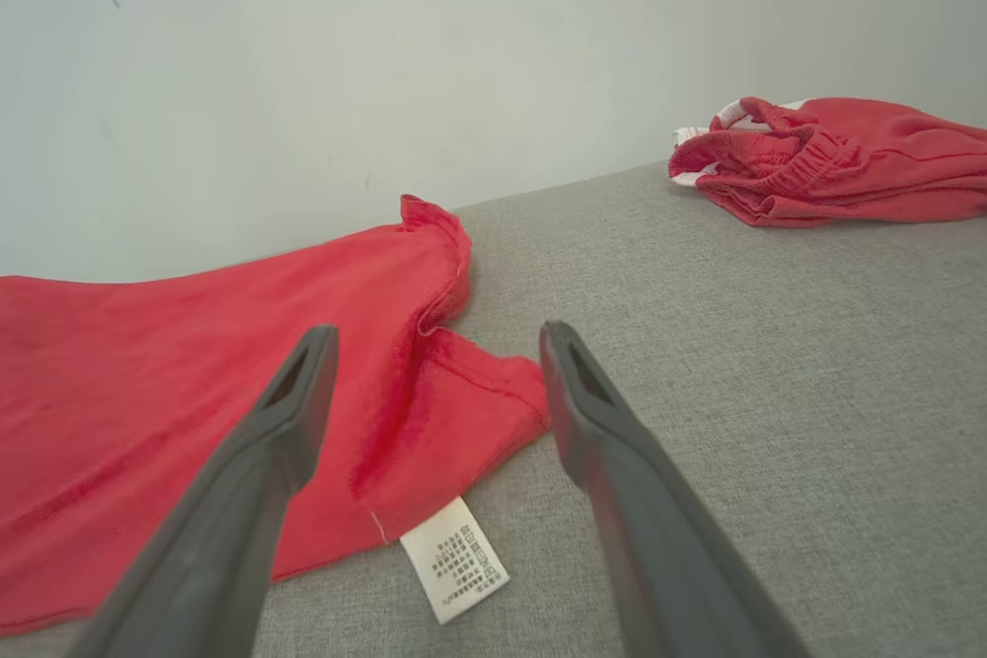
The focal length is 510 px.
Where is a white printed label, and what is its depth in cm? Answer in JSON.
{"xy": [454, 561], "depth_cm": 16.9}
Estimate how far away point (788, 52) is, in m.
0.52
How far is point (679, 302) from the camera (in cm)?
25.0
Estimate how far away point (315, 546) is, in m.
0.18
